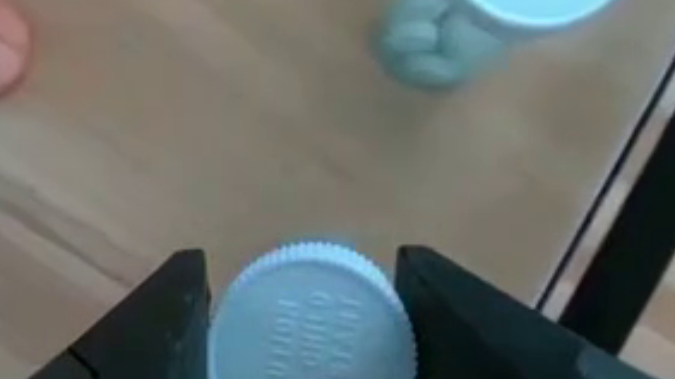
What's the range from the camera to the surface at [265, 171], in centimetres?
Somewhere near 16.0 cm.
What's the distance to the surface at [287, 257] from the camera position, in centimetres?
9.8 cm or so.
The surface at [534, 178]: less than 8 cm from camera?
no
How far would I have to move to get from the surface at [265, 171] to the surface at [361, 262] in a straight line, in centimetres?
About 6.3 cm, straight-line.
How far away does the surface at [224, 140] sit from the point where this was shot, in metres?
The camera is 0.159 m from the surface at [224, 140].
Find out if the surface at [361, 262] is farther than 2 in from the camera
yes
